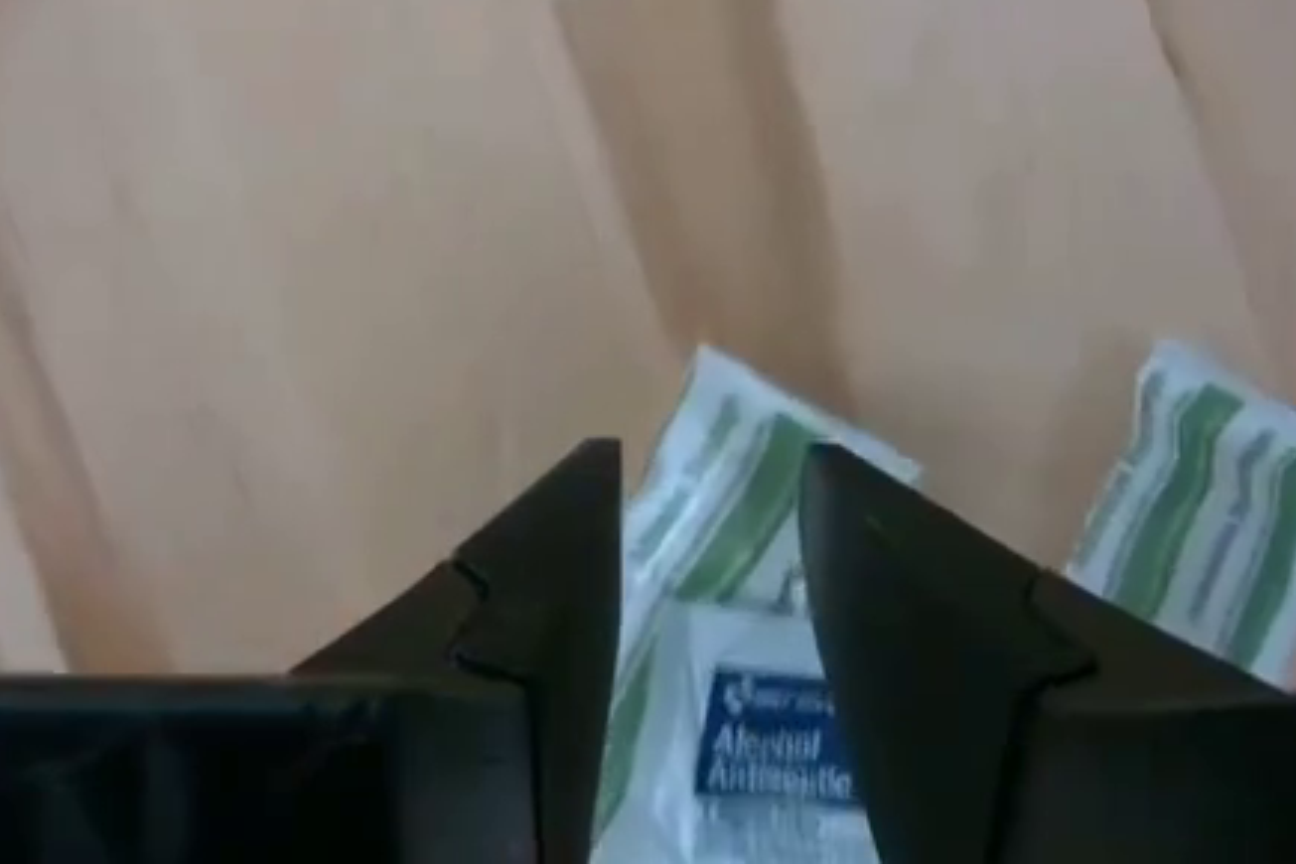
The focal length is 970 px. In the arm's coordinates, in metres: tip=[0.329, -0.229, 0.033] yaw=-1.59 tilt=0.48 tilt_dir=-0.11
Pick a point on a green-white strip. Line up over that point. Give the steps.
Green-white strip: at (722, 454)
Where the gripper would land: (697, 495)
Offset right in the image ≈ 0.003 m
Offset up in the image ≈ 0.005 m
Image right, in the arm's axes = (cos(yaw), sin(yaw)) = (cos(-1.59), sin(-1.59)) = (-0.019, -1.000)
Image up, in the arm's axes = (-sin(yaw), cos(yaw)) = (1.000, -0.019)
Move = offset right × image right + offset up × image up = 0.003 × (-0.019, -1.000) + 0.005 × (1.000, -0.019) = (0.005, -0.003) m
New position = tip + move = (0.329, -0.229) + (0.005, -0.003) = (0.334, -0.232) m
Distance to move = √(0.005² + (-0.003)²) = 0.006 m
Lined up already (within 0.02 m)? 0.006 < 0.02, so yes
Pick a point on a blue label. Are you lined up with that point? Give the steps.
Blue label: at (767, 731)
Where the gripper would land: (697, 495)
Offset right in the image ≈ 0.010 m
Offset up in the image ≈ -0.033 m
Image right, in the arm's axes = (cos(yaw), sin(yaw)) = (cos(-1.59), sin(-1.59)) = (-0.019, -1.000)
Image up, in the arm's axes = (-sin(yaw), cos(yaw)) = (1.000, -0.019)
Move = offset right × image right + offset up × image up = 0.010 × (-0.019, -1.000) + (-0.033) × (1.000, -0.019) = (-0.033, -0.009) m
New position = tip + move = (0.329, -0.229) + (-0.033, -0.009) = (0.296, -0.238) m
Distance to move = √((-0.033)² + (-0.009)²) = 0.034 m
Lined up (within 0.02 m)? 0.034 ≥ 0.02, so no
